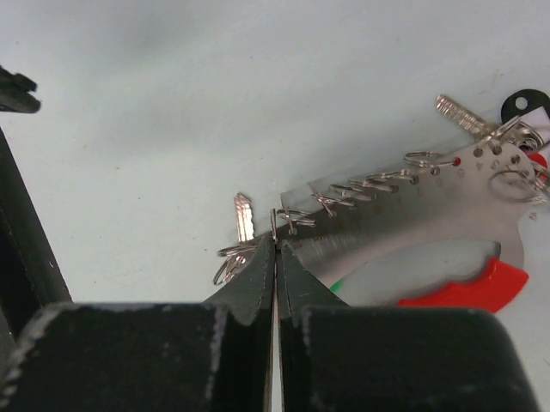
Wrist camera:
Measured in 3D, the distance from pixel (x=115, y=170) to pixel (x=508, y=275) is 21.3 cm.
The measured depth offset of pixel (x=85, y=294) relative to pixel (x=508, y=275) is 3.1 cm.
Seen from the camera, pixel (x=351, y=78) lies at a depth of 17.1 cm.
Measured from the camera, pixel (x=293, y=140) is 17.6 cm away.
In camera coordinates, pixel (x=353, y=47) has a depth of 17.0 cm.
